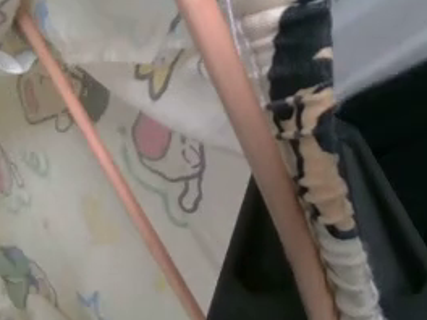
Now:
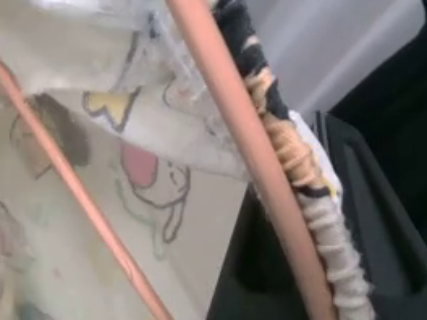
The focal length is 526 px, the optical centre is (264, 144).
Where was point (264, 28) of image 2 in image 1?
out of view
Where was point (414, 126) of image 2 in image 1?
out of view
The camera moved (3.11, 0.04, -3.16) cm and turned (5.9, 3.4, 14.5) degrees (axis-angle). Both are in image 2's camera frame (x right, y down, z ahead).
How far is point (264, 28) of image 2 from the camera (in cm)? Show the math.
In image 1: out of view, so can't triangulate
Depth ≈ 157.0 cm
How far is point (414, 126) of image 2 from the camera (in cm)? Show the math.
In image 1: out of view, so can't triangulate
Depth ≈ 60.7 cm
